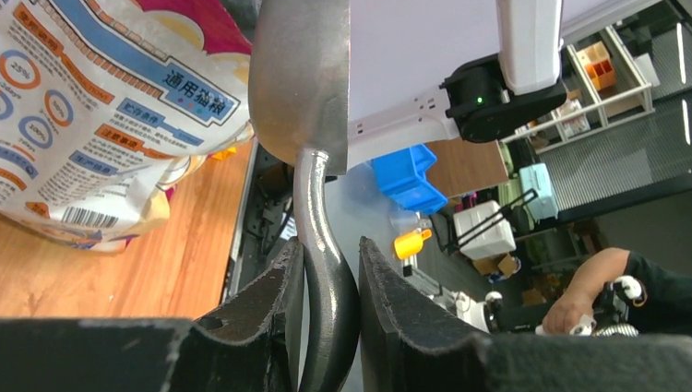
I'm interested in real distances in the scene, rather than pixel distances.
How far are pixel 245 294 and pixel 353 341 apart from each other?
47 mm

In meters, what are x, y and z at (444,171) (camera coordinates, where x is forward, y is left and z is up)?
(3.574, -0.872, 0.222)

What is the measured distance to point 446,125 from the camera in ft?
1.71

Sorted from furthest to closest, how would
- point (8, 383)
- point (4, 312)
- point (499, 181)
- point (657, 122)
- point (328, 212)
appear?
point (657, 122) → point (499, 181) → point (328, 212) → point (4, 312) → point (8, 383)

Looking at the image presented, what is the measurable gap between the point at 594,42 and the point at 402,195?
13.873 ft

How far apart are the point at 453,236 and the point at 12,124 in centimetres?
368.8

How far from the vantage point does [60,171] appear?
0.28 m

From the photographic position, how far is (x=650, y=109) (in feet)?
12.47

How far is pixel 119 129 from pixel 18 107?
0.217ft

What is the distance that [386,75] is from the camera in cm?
87.6

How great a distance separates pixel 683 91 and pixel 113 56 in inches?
190.80

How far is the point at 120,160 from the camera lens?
11.37 inches

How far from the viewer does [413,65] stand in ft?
2.79

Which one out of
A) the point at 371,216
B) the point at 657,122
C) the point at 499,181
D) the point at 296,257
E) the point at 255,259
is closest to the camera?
the point at 296,257

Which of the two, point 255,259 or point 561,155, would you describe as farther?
point 561,155

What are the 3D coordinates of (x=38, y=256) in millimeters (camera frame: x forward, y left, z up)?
(383, 304, -60)

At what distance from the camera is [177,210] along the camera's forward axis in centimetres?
53.3

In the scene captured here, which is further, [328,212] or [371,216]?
[371,216]

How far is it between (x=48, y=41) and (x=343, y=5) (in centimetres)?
20.2

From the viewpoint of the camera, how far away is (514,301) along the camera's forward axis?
14.238ft

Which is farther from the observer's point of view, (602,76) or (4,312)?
(602,76)

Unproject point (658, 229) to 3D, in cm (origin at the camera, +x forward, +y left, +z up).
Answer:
(364.3, -283.0, -30.1)

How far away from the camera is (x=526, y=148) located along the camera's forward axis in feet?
13.33
